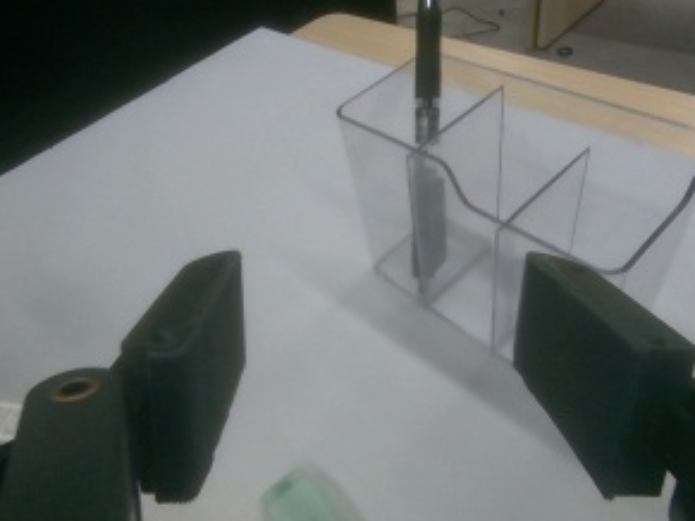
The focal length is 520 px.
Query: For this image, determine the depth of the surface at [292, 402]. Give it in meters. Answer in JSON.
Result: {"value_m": 0.246}
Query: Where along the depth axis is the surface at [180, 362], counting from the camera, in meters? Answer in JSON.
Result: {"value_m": 0.066}
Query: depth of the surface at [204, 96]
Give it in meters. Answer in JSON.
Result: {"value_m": 0.467}
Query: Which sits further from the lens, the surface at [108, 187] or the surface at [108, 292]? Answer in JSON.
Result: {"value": "surface at [108, 187]"}
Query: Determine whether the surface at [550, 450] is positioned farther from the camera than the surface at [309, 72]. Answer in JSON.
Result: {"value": false}
